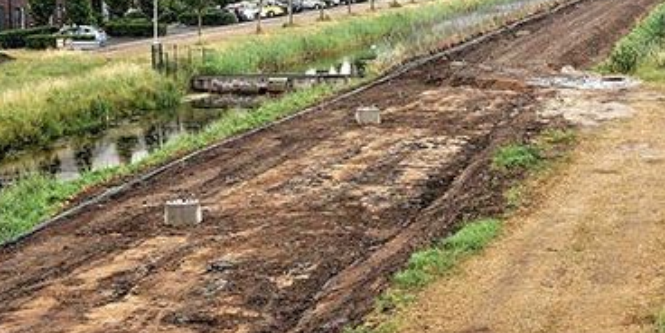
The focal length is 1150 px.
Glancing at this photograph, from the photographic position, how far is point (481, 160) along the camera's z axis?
22532 mm

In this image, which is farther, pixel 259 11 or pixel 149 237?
pixel 259 11

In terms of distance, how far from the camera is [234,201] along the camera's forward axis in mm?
20400

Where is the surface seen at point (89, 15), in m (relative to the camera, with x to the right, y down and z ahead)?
(-11.38, -7.10, 54.89)

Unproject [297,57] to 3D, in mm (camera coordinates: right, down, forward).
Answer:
(-1463, -4586, 48441)

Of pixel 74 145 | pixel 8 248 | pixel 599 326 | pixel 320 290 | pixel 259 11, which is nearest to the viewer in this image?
pixel 599 326

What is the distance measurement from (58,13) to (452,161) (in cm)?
4330

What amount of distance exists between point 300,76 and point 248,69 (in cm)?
460

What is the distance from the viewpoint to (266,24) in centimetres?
6165

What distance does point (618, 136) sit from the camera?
78.7 feet

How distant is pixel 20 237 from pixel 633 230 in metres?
9.38

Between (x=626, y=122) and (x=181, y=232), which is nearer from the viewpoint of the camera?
(x=181, y=232)

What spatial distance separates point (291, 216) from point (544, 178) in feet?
14.8

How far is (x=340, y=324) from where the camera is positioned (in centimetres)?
1307

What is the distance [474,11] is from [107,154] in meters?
28.9

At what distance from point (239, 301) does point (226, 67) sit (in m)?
28.3

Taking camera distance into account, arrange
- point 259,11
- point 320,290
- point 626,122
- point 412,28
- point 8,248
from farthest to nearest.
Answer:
point 259,11, point 412,28, point 626,122, point 8,248, point 320,290

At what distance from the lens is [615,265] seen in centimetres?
1436

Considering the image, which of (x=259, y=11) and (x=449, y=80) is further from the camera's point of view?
(x=259, y=11)

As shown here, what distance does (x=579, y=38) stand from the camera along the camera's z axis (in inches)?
1925

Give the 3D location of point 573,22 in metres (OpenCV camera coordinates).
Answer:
(12.15, -7.24, 57.31)

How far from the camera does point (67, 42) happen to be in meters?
51.2

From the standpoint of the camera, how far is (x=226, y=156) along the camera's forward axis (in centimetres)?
2508
